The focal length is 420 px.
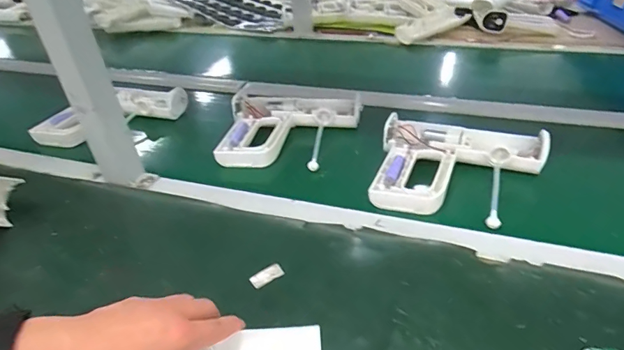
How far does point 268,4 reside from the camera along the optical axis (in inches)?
57.48

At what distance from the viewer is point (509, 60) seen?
3.412ft

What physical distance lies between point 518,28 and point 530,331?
2.848 feet

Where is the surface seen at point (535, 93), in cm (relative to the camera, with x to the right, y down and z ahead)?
(54.4, -19.8, 102.6)

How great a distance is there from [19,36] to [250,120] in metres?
1.215

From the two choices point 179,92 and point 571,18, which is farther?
point 571,18

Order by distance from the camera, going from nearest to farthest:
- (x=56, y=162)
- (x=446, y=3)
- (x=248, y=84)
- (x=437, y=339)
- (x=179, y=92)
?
(x=437, y=339), (x=56, y=162), (x=179, y=92), (x=248, y=84), (x=446, y=3)

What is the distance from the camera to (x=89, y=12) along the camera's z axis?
1.276 metres

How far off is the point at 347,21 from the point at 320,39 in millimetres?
90

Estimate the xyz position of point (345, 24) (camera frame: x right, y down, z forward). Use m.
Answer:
(0.093, -0.421, 1.180)

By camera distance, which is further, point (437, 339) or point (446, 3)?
point (446, 3)

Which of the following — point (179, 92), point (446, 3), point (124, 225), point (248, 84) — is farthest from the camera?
point (446, 3)

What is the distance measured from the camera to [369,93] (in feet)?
2.557

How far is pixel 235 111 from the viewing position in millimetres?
719

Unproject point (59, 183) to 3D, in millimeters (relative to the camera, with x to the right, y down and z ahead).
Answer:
(-351, 12, 586)

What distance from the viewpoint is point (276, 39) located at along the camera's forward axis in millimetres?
1203

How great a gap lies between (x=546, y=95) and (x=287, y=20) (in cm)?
69.7

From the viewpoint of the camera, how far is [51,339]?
26.3 centimetres

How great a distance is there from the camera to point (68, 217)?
0.546 meters

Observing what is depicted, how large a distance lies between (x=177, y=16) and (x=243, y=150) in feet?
2.980

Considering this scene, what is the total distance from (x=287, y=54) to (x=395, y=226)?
0.835 metres

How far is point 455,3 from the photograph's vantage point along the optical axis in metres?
1.113

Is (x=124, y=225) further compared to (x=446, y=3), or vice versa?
(x=446, y=3)
